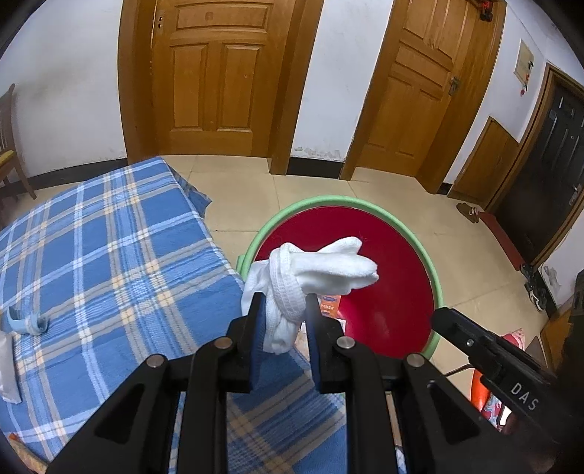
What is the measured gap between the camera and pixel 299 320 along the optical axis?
10.9 centimetres

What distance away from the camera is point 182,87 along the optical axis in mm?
1005

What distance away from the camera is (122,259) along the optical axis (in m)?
0.17

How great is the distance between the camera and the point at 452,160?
4.634ft

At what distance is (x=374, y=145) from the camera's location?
4.923ft

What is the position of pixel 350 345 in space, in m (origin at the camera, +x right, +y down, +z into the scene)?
(0.021, 0.038, 0.071)

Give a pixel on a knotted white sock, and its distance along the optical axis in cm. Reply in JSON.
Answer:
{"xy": [317, 270], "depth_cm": 11.0}

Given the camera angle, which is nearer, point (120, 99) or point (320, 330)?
point (320, 330)

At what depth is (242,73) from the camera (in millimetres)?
1028

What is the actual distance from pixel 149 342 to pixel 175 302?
0.04m

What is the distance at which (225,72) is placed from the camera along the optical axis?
39.47 inches

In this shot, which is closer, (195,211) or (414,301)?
(195,211)

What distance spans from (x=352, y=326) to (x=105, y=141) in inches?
58.81

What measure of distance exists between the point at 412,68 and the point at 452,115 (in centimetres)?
51.7

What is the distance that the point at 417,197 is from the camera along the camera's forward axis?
5.054 ft

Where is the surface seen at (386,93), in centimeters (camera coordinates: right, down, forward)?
(63.0, -95.0, 120.0)

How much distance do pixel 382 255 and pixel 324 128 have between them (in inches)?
41.36

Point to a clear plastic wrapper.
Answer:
[3, 363]
